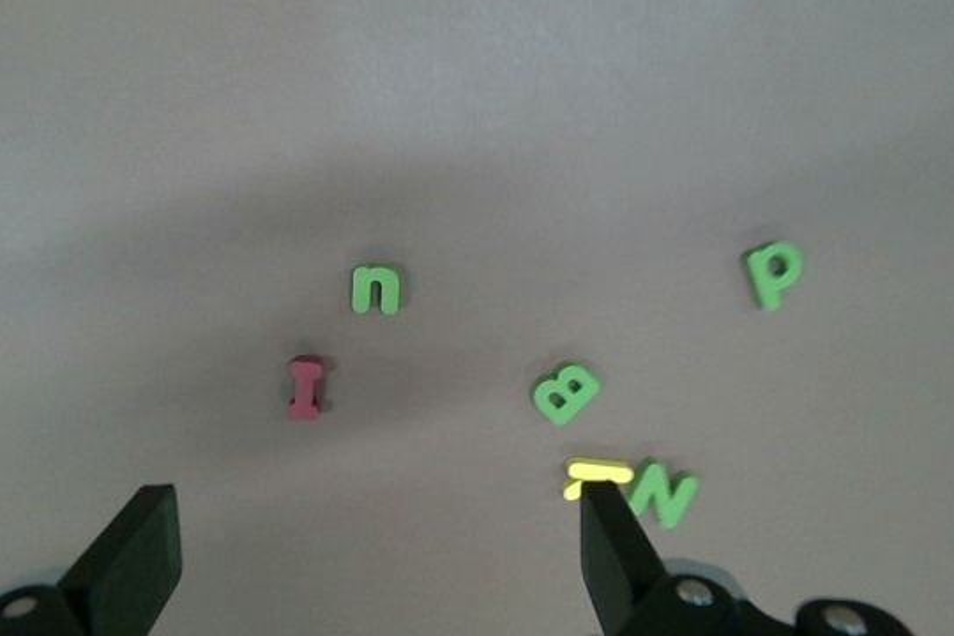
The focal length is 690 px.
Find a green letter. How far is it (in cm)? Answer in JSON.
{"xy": [364, 276], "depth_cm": 32.3}
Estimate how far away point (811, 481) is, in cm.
34.8
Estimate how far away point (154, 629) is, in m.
0.366
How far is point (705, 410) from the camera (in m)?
0.342
